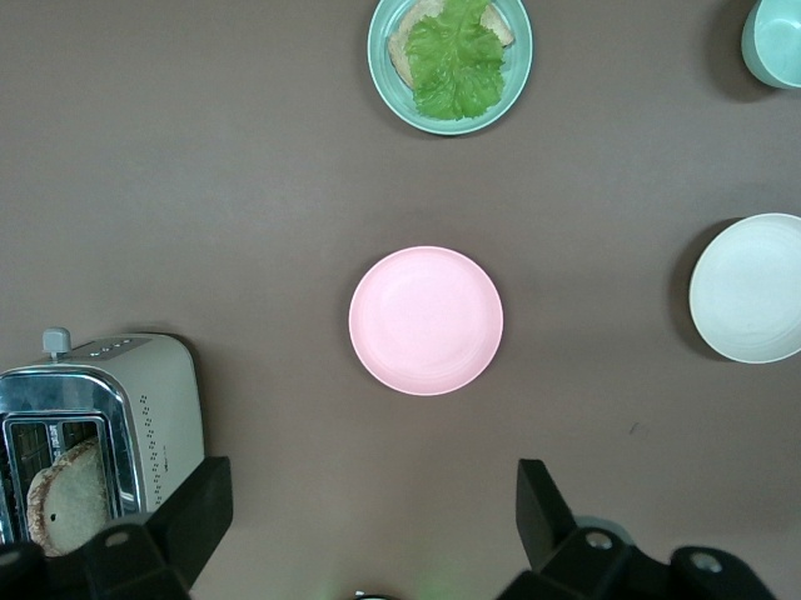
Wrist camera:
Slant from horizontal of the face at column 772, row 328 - 3 degrees
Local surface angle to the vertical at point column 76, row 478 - 21 degrees
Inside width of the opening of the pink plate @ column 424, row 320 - 19 cm
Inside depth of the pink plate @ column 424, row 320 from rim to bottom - 2 cm
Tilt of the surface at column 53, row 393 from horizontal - 0 degrees
